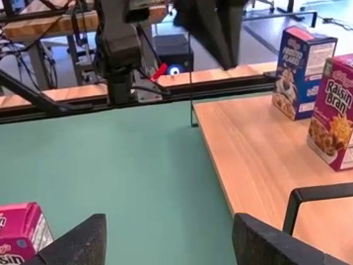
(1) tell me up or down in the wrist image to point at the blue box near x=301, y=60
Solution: Up.
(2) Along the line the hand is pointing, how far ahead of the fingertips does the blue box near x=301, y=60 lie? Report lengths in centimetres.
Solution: ~38.2 cm.
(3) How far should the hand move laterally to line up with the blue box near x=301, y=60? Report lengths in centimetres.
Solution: 20.4 cm right.
